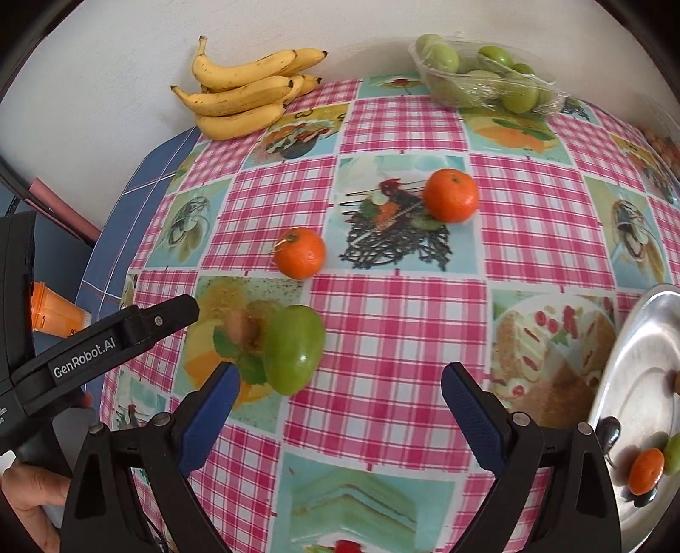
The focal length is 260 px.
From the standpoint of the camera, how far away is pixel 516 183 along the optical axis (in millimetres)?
169

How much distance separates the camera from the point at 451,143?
19.9 centimetres

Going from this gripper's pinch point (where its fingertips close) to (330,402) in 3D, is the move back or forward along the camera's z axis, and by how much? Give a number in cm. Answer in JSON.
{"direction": "forward", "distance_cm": 2.8}

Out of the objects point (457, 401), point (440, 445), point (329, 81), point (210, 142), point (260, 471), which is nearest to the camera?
point (457, 401)

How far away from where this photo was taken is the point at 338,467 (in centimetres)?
14.0

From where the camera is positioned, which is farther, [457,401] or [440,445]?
[440,445]

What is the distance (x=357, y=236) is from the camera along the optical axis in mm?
195

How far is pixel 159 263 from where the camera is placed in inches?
10.28

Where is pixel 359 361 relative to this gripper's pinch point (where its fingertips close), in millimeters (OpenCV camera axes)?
(12, 8, 33)

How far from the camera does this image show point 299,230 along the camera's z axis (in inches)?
6.90

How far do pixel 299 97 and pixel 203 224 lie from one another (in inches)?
9.72

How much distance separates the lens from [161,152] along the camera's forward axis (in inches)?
16.87

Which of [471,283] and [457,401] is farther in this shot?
[471,283]

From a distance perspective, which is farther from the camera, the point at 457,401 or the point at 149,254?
the point at 149,254

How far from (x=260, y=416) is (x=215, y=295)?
113mm

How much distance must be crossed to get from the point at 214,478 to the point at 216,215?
0.260m

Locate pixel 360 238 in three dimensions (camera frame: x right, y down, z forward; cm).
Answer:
(1.6, -4.1, 19.4)

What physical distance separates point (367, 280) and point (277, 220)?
0.340 ft

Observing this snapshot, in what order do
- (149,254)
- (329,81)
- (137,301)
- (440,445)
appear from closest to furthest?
(440,445)
(137,301)
(149,254)
(329,81)

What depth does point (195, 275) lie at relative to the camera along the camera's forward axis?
9.11 inches

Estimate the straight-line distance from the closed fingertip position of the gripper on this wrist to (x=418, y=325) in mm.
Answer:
60

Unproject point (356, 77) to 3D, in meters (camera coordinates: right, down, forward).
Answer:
(0.027, -0.326, 0.296)

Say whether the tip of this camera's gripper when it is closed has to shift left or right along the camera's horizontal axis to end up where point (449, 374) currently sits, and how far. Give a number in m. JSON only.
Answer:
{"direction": "right", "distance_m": 0.047}

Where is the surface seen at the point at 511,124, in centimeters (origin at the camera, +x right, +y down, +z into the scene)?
(18.5, -18.1, 19.0)

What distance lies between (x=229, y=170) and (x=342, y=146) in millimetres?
148

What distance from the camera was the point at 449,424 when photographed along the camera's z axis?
132 mm

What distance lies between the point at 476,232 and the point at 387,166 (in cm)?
9.8
